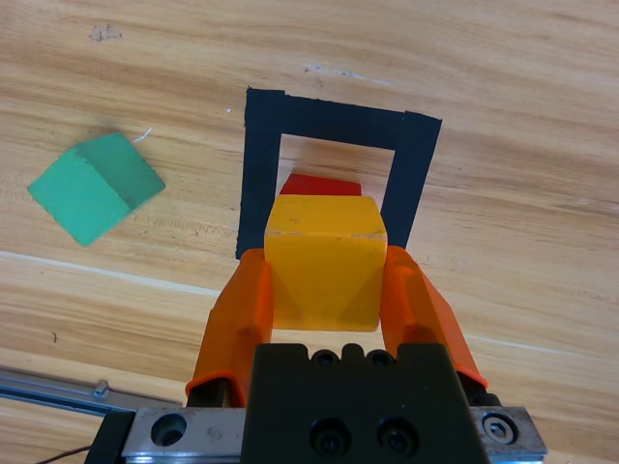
| width (the yellow cube located at (325, 241)) | 3.9 centimetres |
| the yellow cube located at (325, 241) camera distance | 12.5 centimetres |
| the teal-green cube located at (100, 179) measured width | 5.5 centimetres |
